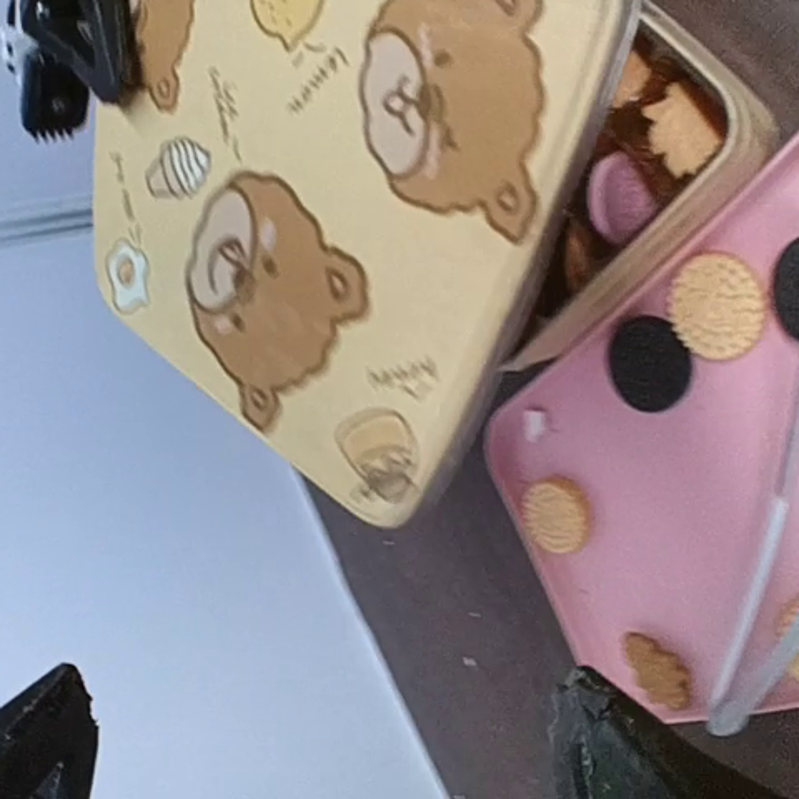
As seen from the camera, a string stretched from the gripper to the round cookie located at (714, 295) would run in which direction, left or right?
right
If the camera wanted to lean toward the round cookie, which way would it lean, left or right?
right
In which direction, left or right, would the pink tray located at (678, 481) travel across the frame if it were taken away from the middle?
right
